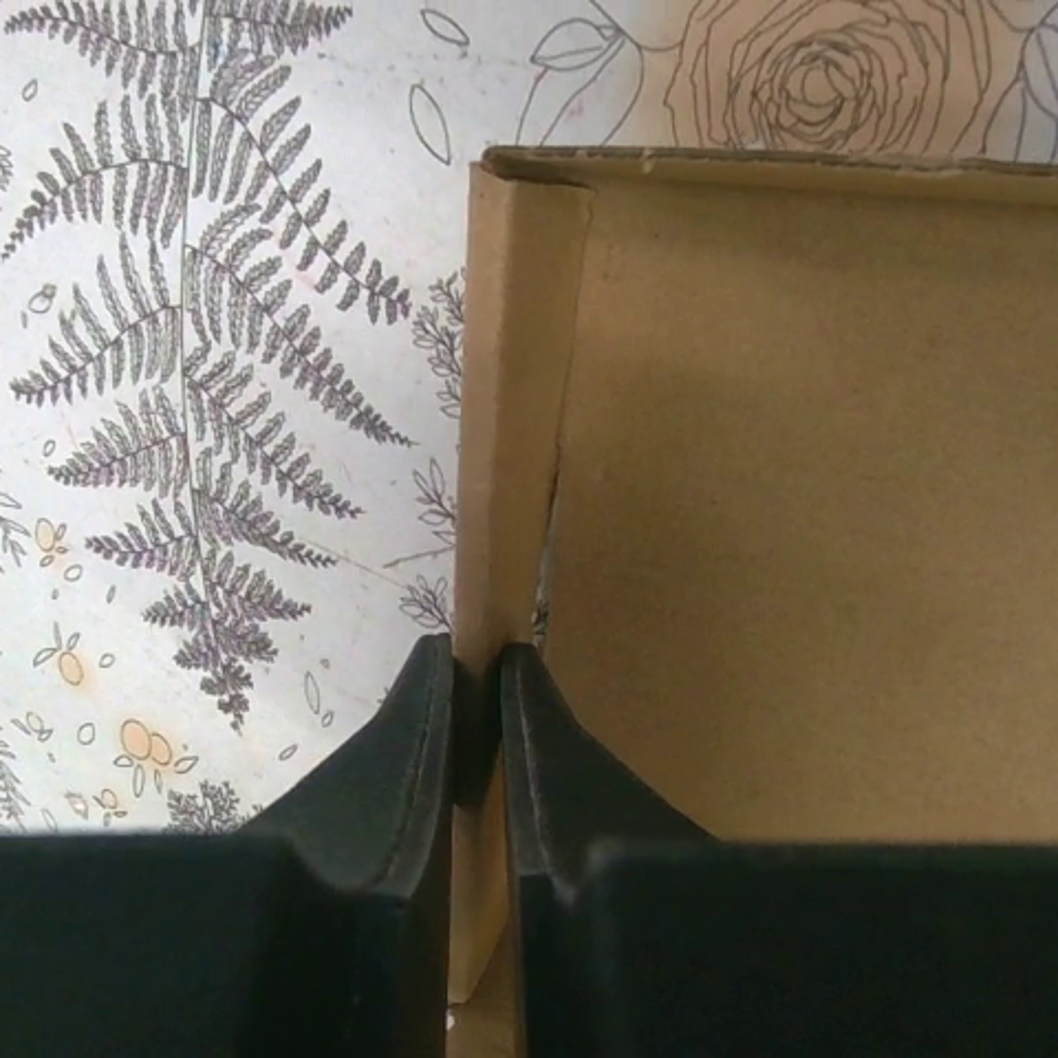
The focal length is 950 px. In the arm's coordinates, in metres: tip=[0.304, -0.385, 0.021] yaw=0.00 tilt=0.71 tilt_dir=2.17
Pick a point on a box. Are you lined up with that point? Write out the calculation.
Box: at (946, 435)
Spot straight below the gripper: (538, 615)
Gap right in the image ≈ 0.060 m
Gap up in the image ≈ 0.038 m
Image right, in the arm's axes = (cos(yaw), sin(yaw)) = (cos(0.00), sin(0.00)) = (1.000, 0.000)
Image up, in the arm's axes = (-sin(yaw), cos(yaw)) = (0.000, 1.000)
Move = gap right * image right + gap up * image up = 0.060 * (1.000, 0.000) + 0.038 * (0.000, 1.000) = (0.060, 0.038) m
Goal = tip + move = (0.304, -0.385) + (0.060, 0.038) = (0.364, -0.347) m
Distance to move = sqrt(0.060^2 + 0.038^2) = 0.071 m
Lined up (within 0.02 m)? 0.071 >= 0.02, so no
